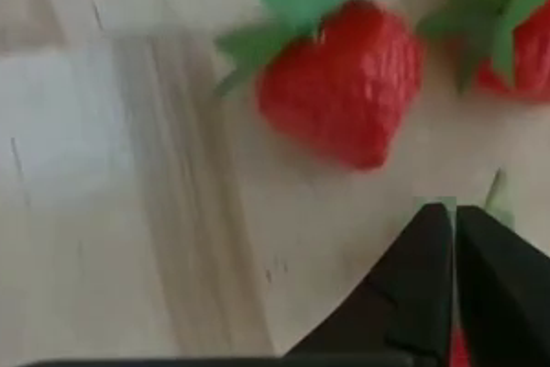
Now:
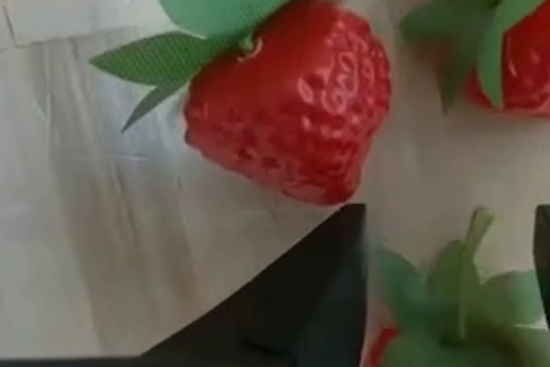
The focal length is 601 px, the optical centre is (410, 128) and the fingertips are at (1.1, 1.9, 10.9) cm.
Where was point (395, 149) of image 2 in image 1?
[413, 130]
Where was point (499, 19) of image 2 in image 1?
[507, 19]
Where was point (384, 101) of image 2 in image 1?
[418, 83]
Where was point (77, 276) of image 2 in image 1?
[147, 237]
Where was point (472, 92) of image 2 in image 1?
[483, 77]
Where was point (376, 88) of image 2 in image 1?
[414, 72]
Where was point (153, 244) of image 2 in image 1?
[212, 209]
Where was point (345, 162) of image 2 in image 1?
[391, 130]
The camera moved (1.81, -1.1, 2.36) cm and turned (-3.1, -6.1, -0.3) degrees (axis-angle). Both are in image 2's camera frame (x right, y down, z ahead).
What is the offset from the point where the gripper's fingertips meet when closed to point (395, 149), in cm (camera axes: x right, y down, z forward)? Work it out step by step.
Same point in image 1: (413, 130)
Lens distortion: small
With the camera's turn undone = (413, 130) rotated by (3.1, 6.1, 0.3) degrees = (477, 98)
Shift in x = 477 - 395 = 82 px
Pixels from centre = 477 - 410 = 67 px
Depth = (focal length · move right - pixels from centre · move ahead) / shift = (601 · 1.81 - 67 · 2.36) / 82 = (1087.81 - 158.12) / 82 = 929.69 / 82 = 11.3 cm
Right of the camera = (x - centre x) · depth / focal length = (395 - 410) · 11.3 / 601 = -0.3 cm
Down from the camera = (y - centre y) · depth / focal length = (149 - 128) · 11.3 / 601 = 0.4 cm
From the fingertips = (right, down, depth) - fingertips = (-0.3, 0.4, 11.3) - (1.1, 1.9, 10.9) = (-1.4, -1.5, 0.4) cm
Between the fingers? maybe
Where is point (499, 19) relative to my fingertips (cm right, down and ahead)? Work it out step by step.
Same point in image 1: (507, 19)
Lens distortion: small
With the camera's turn undone = (507, 19) rotated by (3.1, 6.1, 0.3) degrees = (576, -17)
Shift in x = 576 - 499 = 77 px
Pixels from centre = 576 - 410 = 166 px
Depth = (focal length · move right - pixels from centre · move ahead) / shift = (601 · 1.81 - 166 · 2.36) / 77 = (1087.81 - 391.76) / 77 = 696.05 / 77 = 9.0 cm
Right of the camera = (x - centre x) · depth / focal length = (499 - 410) · 9.0 / 601 = 1.3 cm
Down from the camera = (y - centre y) · depth / focal length = (19 - 128) · 9.0 / 601 = -1.6 cm
From the fingertips = (right, down, depth) - fingertips = (1.3, -1.6, 9.0) - (1.1, 1.9, 10.9) = (0.2, -3.5, -1.9) cm
Between the fingers? no
